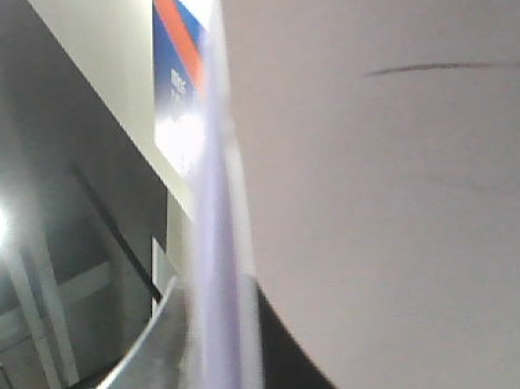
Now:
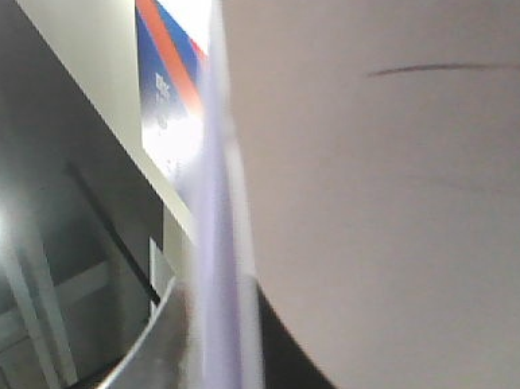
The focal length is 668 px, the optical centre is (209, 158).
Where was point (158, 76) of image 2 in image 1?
[174, 72]
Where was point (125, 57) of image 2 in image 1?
[141, 54]
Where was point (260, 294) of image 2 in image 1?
on the gripper
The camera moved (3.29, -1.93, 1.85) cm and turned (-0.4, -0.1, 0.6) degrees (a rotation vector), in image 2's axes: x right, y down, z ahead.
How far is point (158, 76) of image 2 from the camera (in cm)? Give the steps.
In image 1: (174, 72)
Lens distortion: small
Corrected for the turn = (174, 72) rotated by (0.4, 0.1, -0.6) degrees = (174, 68)
Disparity in x = 174 - 158 = 16 px
Pixels from centre = 174 - 209 = -35 px
Depth = (focal length * move right - pixels from centre * move ahead) / disparity = (668 * 3.29 - (-35) * 1.85) / 16 = (2197.72 - (-64.75)) / 16 = 2262.47 / 16 = 141.4 cm
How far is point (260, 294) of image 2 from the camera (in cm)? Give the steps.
In image 1: it moves with the camera, so can't triangulate
Depth: about 10.9 cm
